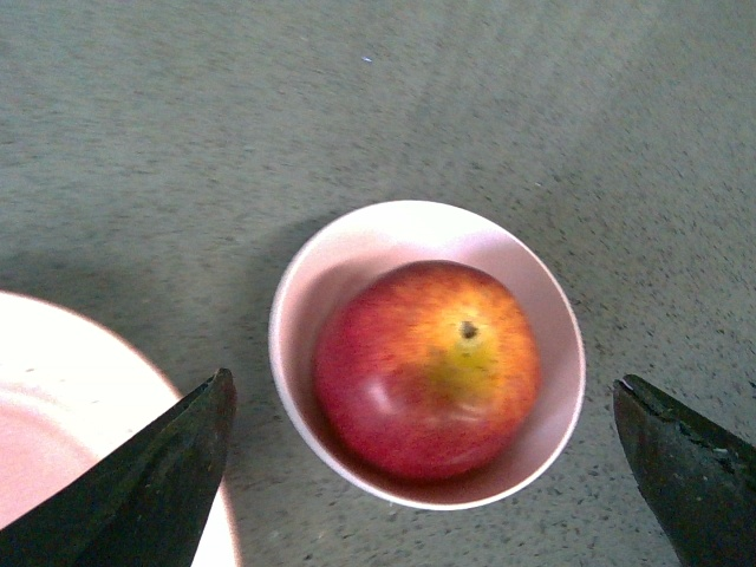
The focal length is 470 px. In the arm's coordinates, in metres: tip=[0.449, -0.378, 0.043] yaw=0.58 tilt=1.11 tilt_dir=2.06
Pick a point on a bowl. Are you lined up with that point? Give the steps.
Bowl: pixel (325, 278)
Going straight down, the gripper lands at: (369, 453)
Error right in the picture ≈ -0.018 m
Error up in the picture ≈ 0.068 m
Picture right, in the arm's axes = (cos(yaw), sin(yaw)) = (cos(0.58), sin(0.58)) = (0.836, 0.548)
Picture up, in the arm's axes = (-sin(yaw), cos(yaw)) = (-0.548, 0.836)
Move = error right × picture right + error up × picture up = -0.018 × (0.836, 0.548) + 0.068 × (-0.548, 0.836) = (-0.052, 0.047) m
Goal = tip + move = (0.449, -0.378) + (-0.052, 0.047) = (0.397, -0.331) m
Distance to move = √((-0.052)² + 0.047²) = 0.070 m
Lined up (within 0.02 m)? 0.070 ≥ 0.02, so no
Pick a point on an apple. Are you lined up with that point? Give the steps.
Apple: pixel (425, 367)
Going straight down, the gripper lands at: (369, 453)
Error right in the picture ≈ 0.012 m
Error up in the picture ≈ 0.018 m
Picture right, in the arm's axes = (cos(yaw), sin(yaw)) = (cos(0.58), sin(0.58)) = (0.836, 0.548)
Picture up, in the arm's axes = (-sin(yaw), cos(yaw)) = (-0.548, 0.836)
Move = error right × picture right + error up × picture up = 0.012 × (0.836, 0.548) + 0.018 × (-0.548, 0.836) = (0.000, 0.022) m
Goal = tip + move = (0.449, -0.378) + (0.000, 0.022) = (0.449, -0.356) m
Distance to move = √(0.000² + 0.022²) = 0.022 m
Lined up (within 0.02 m)? 0.022 ≥ 0.02, so no
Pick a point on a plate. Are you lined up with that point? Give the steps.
Plate: pixel (36, 383)
Going straight down, the gripper lands at: (369, 453)
Error right in the picture ≈ -0.118 m
Error up in the picture ≈ 0.026 m
Picture right, in the arm's axes = (cos(yaw), sin(yaw)) = (cos(0.58), sin(0.58)) = (0.836, 0.548)
Picture up, in the arm's axes = (-sin(yaw), cos(yaw)) = (-0.548, 0.836)
Move = error right × picture right + error up × picture up = -0.118 × (0.836, 0.548) + 0.026 × (-0.548, 0.836) = (-0.113, -0.043) m
Goal = tip + move = (0.449, -0.378) + (-0.113, -0.043) = (0.336, -0.421) m
Distance to move = √((-0.113)² + (-0.043)²) = 0.121 m
Lined up (within 0.02 m)? 0.121 ≥ 0.02, so no
